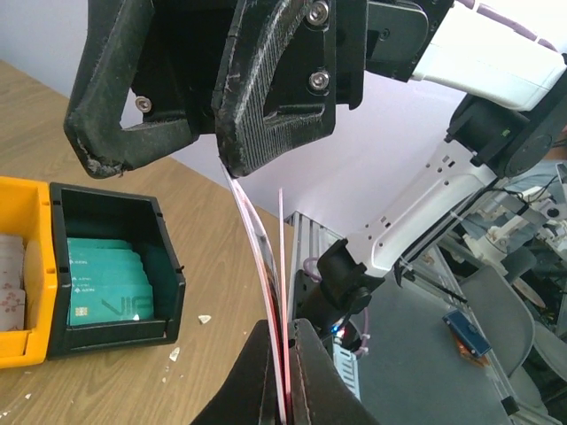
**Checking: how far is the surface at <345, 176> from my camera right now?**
Around 30.3 inches.

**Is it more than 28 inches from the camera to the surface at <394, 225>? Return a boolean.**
False

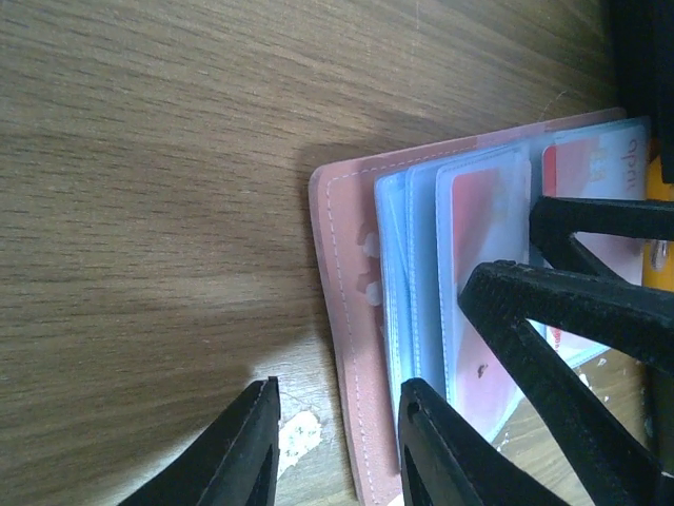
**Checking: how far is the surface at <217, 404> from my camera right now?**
Around 3.8 inches.

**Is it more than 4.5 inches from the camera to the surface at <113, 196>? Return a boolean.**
False

